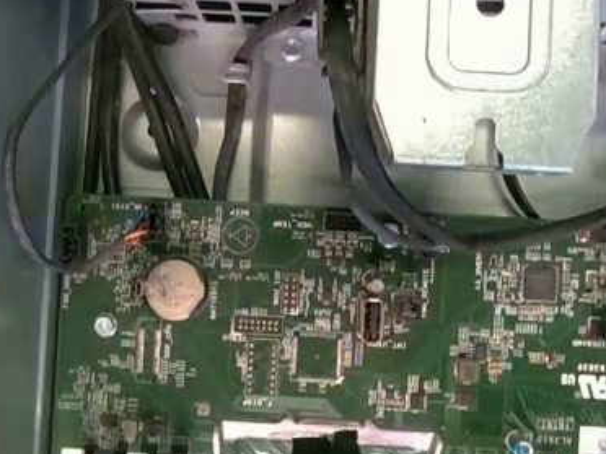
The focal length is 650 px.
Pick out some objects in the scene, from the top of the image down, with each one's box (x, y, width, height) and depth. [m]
1. black cable: [117, 8, 92, 191]; 0.226 m
2. black cable: [99, 31, 23, 164]; 0.235 m
3. black cable: [117, 36, 75, 163]; 0.230 m
4. black cable: [81, 41, 25, 154]; 0.231 m
5. black cable: [332, 112, 105, 140]; 0.166 m
6. black cable: [500, 174, 42, 46]; 0.223 m

